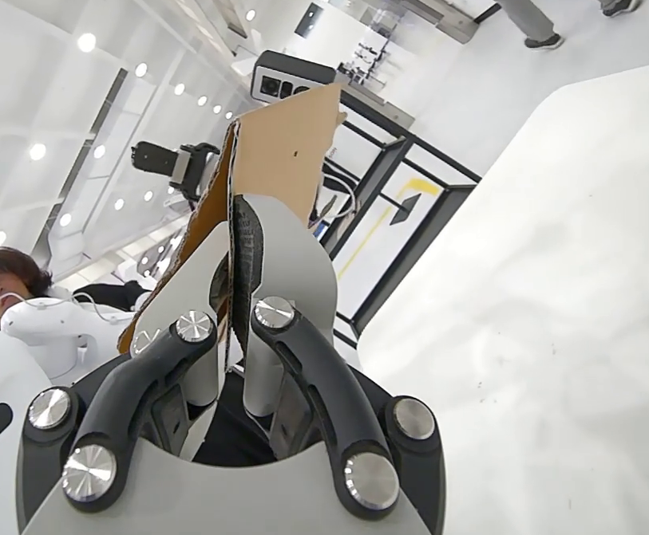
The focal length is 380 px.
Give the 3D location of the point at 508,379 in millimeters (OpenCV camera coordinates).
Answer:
(186, 116, 453)

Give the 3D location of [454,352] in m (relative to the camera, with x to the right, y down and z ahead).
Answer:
(0.163, 0.111, 0.557)

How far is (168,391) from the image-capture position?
76 millimetres

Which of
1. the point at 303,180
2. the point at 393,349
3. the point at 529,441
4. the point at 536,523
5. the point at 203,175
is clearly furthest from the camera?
the point at 393,349

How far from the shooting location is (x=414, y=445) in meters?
0.075

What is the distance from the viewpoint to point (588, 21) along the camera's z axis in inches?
85.96

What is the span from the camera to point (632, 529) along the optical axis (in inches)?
11.11

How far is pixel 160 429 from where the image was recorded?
7.5cm

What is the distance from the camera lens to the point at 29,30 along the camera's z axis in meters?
2.575

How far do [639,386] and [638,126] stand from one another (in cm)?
30.8

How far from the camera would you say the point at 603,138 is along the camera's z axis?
514mm

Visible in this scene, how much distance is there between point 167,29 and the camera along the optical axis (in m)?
4.091

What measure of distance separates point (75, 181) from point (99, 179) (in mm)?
306

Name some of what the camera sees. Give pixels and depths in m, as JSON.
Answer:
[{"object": "cardboard", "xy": [284, 149], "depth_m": 0.158}]

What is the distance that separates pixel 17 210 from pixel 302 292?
4793 mm

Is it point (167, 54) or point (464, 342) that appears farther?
point (167, 54)

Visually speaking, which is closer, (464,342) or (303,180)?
(303,180)

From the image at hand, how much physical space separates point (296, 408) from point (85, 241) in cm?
597.8
